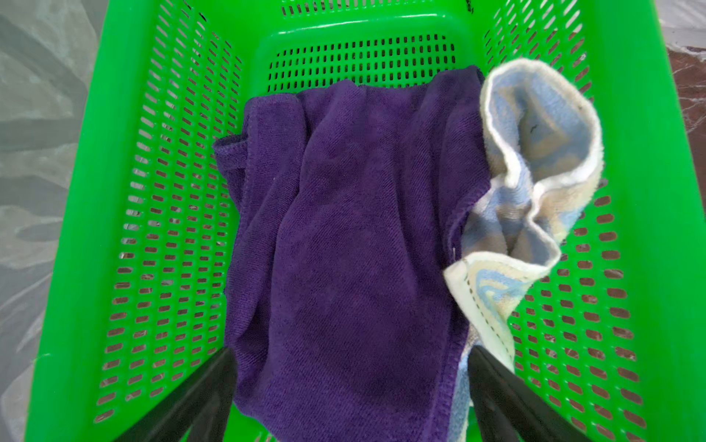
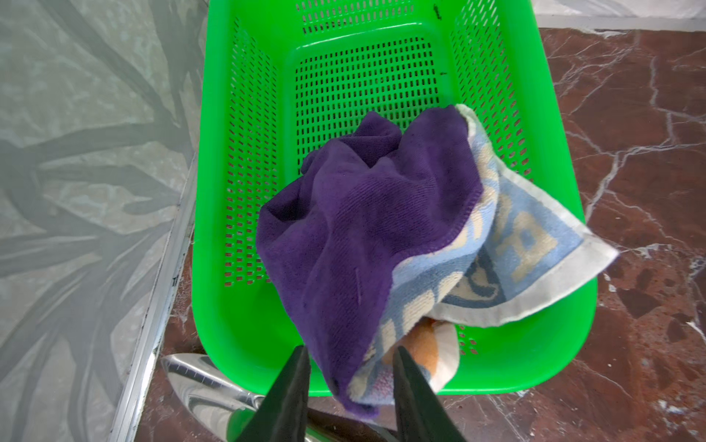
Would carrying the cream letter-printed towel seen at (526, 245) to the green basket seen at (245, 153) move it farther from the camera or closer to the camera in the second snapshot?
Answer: farther
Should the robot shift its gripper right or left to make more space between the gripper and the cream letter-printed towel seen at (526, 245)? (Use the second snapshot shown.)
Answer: left
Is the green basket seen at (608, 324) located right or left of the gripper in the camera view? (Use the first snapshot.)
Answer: right
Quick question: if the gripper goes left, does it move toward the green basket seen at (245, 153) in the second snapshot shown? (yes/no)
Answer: yes
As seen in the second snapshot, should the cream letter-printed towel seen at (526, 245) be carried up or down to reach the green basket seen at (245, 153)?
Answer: up
